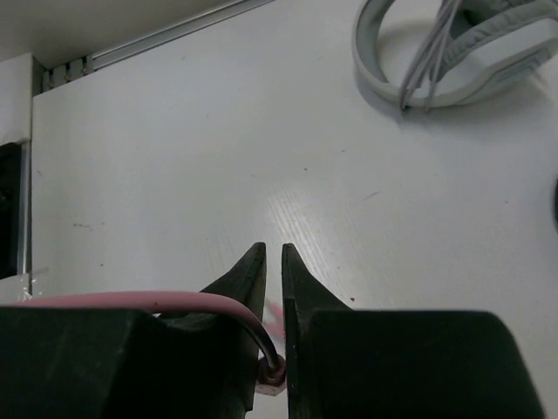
Input: How far is point <192, 109> from me, looking through this camera? Reply in plain English.
Output: The picture puts point <192, 109> at a depth of 45.2cm.
Input: which is nearer, point <415, 257> or point <214, 301>
Reply in plain English.
Output: Comparing how far point <415, 257> and point <214, 301> are from the camera, the nearer is point <214, 301>.
Input: Tell me how far into the scene point <10, 302> sits, measured from the camera. Reply in plain English.
Output: The camera is separated from point <10, 302> by 36.1cm.
Input: So how far away from us is point <364, 92> in this picture? Reply in plain English.
Output: The camera sees point <364, 92> at a depth of 41.7cm.
Input: Report the depth value at point <5, 123>. Reply in plain English.
Output: Point <5, 123> appears at a camera distance of 48.9cm.
Input: What's the distance from my viewpoint to point <477, 108>? Reply in plain English.
Output: In this image, the depth of point <477, 108> is roughly 38.1cm.
Input: Between point <5, 123> and point <415, 257>, how far is it? Reply in plain English.
Output: Taking depth into account, point <415, 257> and point <5, 123> are 57.8cm apart.
